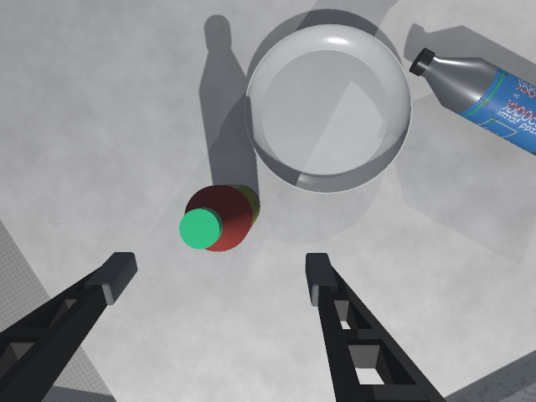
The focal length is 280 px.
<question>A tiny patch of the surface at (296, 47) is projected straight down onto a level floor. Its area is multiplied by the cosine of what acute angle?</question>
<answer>Approx. 39 degrees.</answer>
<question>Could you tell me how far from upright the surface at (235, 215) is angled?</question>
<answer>Approx. 25 degrees.</answer>
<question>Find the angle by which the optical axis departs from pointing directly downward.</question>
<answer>Approx. 4 degrees.</answer>
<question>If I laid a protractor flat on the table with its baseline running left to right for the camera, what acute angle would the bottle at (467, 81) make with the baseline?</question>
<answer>Approx. 28 degrees.</answer>
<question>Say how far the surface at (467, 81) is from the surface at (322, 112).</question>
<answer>Approx. 170 millimeters.</answer>
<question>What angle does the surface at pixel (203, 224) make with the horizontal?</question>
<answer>Approx. 0 degrees.</answer>
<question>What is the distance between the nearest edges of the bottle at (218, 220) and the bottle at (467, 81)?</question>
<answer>Approx. 254 millimeters.</answer>
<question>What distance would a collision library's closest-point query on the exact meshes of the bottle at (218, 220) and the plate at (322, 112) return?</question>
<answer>Approx. 36 millimeters.</answer>
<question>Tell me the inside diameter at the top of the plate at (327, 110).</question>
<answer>Approx. 214 millimeters.</answer>
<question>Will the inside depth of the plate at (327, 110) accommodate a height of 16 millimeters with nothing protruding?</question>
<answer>Yep.</answer>
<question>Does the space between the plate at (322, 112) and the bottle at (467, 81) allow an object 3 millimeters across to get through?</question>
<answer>Yep.</answer>
